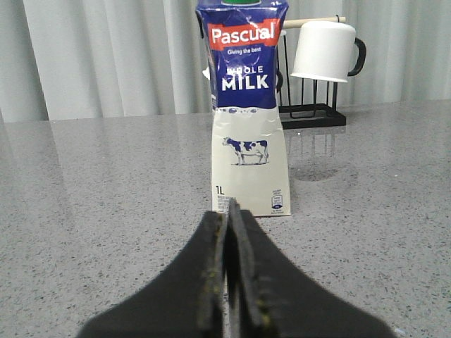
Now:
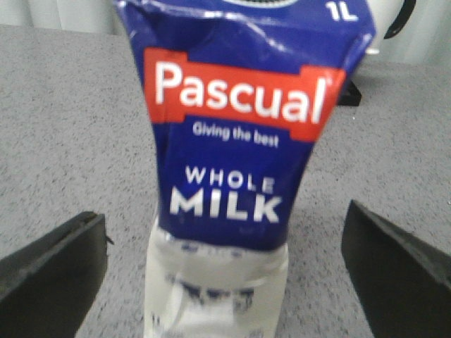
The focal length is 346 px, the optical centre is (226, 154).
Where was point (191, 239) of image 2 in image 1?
[232, 106]
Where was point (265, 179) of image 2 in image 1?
[258, 67]
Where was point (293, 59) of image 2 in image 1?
[260, 17]
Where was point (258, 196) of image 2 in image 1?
[257, 76]
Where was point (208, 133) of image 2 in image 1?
[233, 53]
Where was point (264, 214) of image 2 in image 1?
[261, 84]
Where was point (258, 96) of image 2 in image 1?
[250, 33]
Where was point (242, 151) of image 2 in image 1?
[248, 57]
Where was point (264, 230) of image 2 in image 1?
[263, 93]
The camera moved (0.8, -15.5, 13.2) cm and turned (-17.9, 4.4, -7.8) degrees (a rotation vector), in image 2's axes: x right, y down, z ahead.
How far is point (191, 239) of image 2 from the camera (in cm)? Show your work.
In image 1: (232, 106)
Lens distortion: small
Without the rotation = (232, 106) rotated by (17.9, -4.4, 7.8) degrees = (220, -14)
Parallax in y = -14 - 239 = -253 px
Pixels from centre = -14 - 154 = -168 px
Depth = (focal length * move down - pixels from centre * move ahead) / parallax = (346 * (-15.5) - (-168) * 13.2) / (-253) = (-5363 - (-2217.6)) / (-253) = -3145.4 / (-253) = 12.4 cm
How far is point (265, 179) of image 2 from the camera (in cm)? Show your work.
In image 1: (258, 67)
Lens distortion: small
Without the rotation = (258, 67) rotated by (17.9, -4.4, 7.8) degrees = (255, -57)
Parallax in y = -57 - 179 = -236 px
Pixels from centre = -57 - 154 = -211 px
Depth = (focal length * move down - pixels from centre * move ahead) / parallax = (346 * (-15.5) - (-211) * 13.2) / (-236) = (-5363 - (-2785.2)) / (-236) = -2577.8 / (-236) = 10.9 cm
